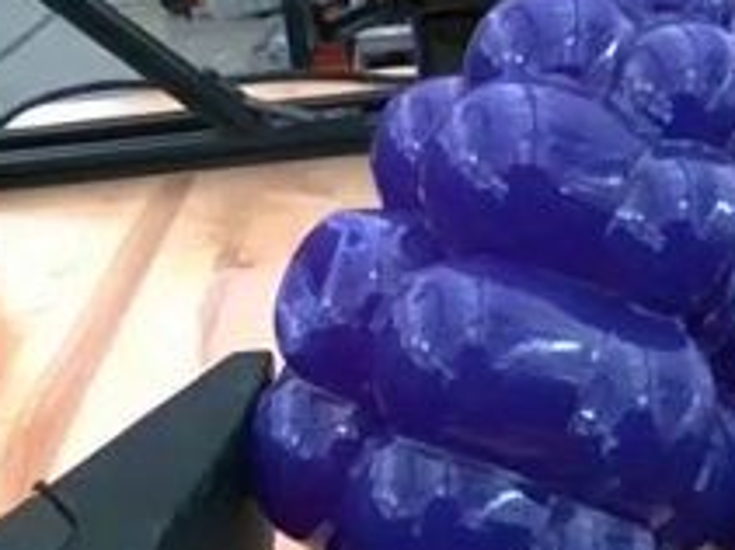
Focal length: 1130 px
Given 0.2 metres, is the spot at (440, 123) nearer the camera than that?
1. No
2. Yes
2
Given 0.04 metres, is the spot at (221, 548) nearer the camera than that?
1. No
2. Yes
1
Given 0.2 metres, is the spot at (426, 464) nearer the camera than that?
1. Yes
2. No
1
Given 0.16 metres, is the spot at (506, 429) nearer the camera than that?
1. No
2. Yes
2
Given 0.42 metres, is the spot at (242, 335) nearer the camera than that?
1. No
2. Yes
1
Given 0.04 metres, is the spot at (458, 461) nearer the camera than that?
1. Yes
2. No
2
